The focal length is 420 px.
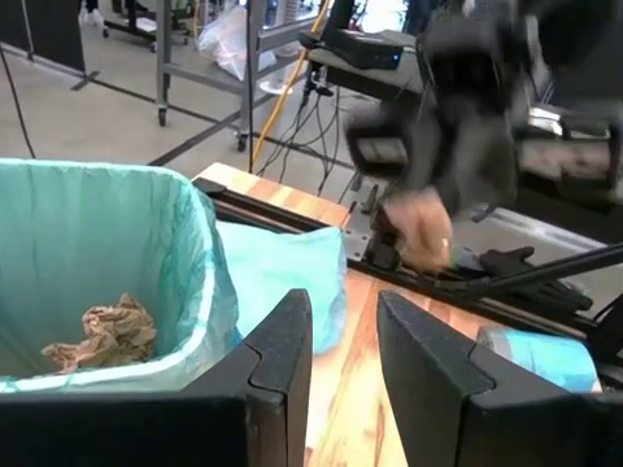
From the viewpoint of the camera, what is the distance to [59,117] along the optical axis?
2.74 metres

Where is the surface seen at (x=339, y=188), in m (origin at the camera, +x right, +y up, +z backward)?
(0.175, 0.282, -2.661)

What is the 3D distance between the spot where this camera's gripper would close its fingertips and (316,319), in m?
0.45

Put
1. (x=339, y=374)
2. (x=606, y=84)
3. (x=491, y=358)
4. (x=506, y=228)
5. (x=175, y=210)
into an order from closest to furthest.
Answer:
(x=491, y=358), (x=175, y=210), (x=339, y=374), (x=606, y=84), (x=506, y=228)

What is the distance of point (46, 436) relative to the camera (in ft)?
0.11

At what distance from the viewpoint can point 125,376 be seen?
17.4 cm

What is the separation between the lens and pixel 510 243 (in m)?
2.54

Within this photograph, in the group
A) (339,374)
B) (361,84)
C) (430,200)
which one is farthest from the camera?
(361,84)

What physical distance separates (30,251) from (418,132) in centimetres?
29.5

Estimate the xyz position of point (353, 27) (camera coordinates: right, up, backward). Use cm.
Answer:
(9.8, 47.9, -98.1)

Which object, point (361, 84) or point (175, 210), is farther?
point (361, 84)

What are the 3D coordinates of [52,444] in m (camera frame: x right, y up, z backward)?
(-0.022, -0.018, -0.035)

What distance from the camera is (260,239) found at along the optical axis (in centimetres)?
67.5

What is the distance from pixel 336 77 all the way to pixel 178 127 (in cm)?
224.8

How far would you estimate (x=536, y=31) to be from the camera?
0.28 meters

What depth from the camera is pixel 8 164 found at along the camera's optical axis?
282mm

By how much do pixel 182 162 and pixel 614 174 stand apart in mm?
2549

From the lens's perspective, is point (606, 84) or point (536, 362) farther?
point (606, 84)

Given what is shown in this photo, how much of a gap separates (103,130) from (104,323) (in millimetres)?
2826

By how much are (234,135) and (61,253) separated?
2808 mm

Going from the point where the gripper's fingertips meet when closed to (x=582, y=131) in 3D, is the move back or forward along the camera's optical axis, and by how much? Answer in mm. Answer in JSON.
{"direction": "forward", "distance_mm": 135}

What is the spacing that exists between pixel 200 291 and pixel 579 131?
23.5 centimetres

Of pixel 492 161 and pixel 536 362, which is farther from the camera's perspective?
pixel 536 362

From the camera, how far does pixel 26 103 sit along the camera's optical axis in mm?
2811

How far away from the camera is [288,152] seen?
115.10 inches

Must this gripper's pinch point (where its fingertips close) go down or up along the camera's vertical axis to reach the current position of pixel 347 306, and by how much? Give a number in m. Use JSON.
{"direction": "down", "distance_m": 0.092}

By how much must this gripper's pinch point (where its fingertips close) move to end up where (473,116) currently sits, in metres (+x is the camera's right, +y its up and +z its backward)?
(0.094, 0.096, -0.161)
